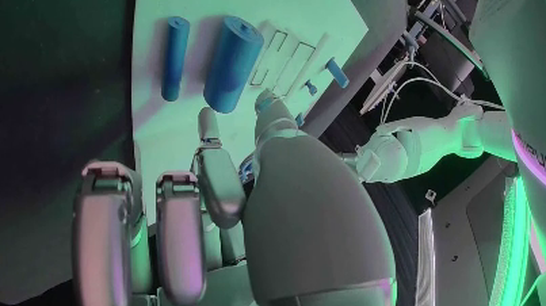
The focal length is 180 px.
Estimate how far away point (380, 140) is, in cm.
36.2
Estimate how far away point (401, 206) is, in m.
1.78
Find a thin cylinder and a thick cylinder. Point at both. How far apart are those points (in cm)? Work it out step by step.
Thin cylinder: at (175, 56), depth ≈ 10.5 cm
Thick cylinder: at (233, 64), depth ≈ 12.3 cm
Offset in the image plane ≈ 3.6 cm
Depth offset = 12.3 - 10.5 = 1.8 cm
Straight-line distance = √(offset in the image plane² + depth offset²) = √(3.6² + 1.8²) = 4.0 cm
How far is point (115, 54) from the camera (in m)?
0.09
